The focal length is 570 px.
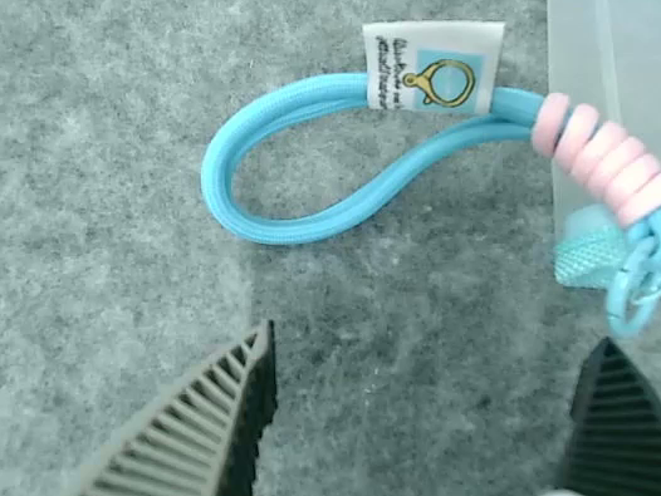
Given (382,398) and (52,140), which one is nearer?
(382,398)

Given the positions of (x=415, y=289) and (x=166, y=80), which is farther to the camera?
(x=166, y=80)

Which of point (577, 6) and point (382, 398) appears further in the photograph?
point (577, 6)

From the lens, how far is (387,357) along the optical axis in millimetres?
151

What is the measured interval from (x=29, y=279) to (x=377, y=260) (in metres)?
0.097

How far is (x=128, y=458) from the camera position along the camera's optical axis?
3.42 inches

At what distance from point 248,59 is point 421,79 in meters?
0.071

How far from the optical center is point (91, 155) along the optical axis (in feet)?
0.560

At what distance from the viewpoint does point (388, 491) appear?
14.1cm

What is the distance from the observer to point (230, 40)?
182 millimetres

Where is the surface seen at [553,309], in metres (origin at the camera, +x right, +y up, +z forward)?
(0.061, -0.017, 0.154)

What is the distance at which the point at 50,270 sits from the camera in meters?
0.160

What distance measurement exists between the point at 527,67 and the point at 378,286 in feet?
0.276

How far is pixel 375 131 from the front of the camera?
171 millimetres

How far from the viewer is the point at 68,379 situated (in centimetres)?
15.1

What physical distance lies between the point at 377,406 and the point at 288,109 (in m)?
0.079

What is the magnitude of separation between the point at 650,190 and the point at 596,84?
2.58 inches

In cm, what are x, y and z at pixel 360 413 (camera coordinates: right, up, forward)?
(0.8, -4.3, 14.7)

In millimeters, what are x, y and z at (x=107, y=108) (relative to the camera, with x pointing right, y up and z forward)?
(-68, 42, 175)

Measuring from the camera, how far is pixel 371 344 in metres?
0.152

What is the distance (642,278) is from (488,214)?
0.046 metres
